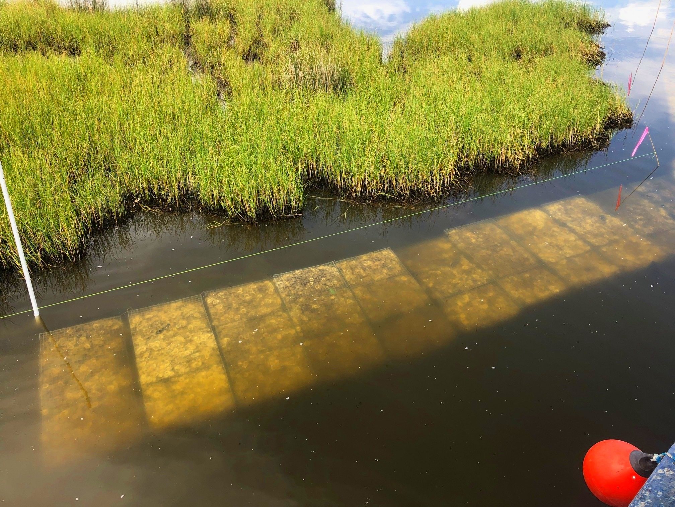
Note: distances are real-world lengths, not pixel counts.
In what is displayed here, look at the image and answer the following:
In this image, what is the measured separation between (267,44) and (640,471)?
7.10 m

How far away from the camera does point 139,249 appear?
3.79 meters

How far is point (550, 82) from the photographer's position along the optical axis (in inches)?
233

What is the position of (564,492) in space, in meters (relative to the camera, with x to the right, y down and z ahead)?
(1.05, 1.10, 2.25)

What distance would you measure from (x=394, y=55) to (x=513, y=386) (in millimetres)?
5686

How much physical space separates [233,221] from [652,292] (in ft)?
10.6

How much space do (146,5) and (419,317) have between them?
7.74m

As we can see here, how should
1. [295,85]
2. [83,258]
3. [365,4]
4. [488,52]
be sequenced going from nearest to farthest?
1. [83,258]
2. [295,85]
3. [488,52]
4. [365,4]

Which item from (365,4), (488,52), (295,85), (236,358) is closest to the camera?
(236,358)

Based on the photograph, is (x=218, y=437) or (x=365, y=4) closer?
(x=218, y=437)

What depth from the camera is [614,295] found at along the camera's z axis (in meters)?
3.41

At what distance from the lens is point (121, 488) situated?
7.31 feet

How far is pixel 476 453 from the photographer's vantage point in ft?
7.88

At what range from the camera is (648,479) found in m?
1.67

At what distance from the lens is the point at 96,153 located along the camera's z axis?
4395mm

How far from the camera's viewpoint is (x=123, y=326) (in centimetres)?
305

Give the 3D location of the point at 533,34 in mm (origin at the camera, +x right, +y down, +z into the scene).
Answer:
(3123, -3474, 7758)

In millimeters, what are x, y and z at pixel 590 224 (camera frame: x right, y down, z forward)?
(2164, -247, 4168)

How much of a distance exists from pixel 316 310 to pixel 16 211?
2.27 meters

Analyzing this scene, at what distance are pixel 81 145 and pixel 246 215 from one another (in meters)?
1.62

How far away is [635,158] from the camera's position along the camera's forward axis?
531cm

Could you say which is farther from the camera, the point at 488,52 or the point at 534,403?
the point at 488,52

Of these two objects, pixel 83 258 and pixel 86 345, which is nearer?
pixel 86 345
